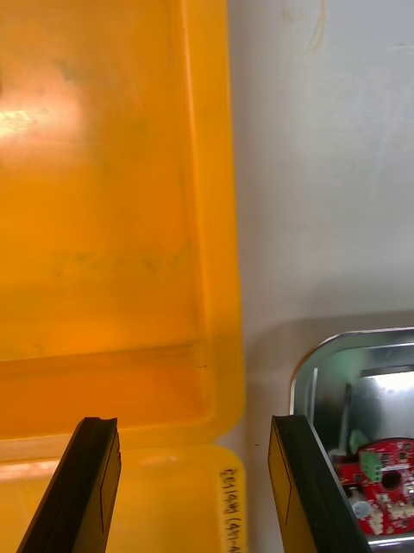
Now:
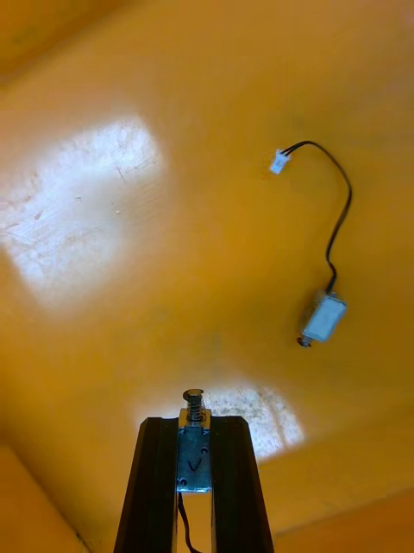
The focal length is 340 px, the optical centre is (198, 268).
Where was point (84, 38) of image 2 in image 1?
out of view
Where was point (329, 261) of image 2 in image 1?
out of view
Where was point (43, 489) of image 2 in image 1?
out of view
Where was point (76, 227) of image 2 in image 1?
out of view
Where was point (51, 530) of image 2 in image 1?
out of view
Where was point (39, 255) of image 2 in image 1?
out of view
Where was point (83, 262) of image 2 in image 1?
out of view
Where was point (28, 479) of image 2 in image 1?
out of view
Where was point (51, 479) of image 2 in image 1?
out of view
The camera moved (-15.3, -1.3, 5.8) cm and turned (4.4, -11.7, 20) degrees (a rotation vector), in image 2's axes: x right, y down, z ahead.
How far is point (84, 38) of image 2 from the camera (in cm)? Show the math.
Same point in image 1: out of view, so can't triangulate
Depth ≈ 13.0 cm
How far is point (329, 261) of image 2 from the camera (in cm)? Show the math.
Same point in image 1: out of view, so can't triangulate
Depth ≈ 15.0 cm
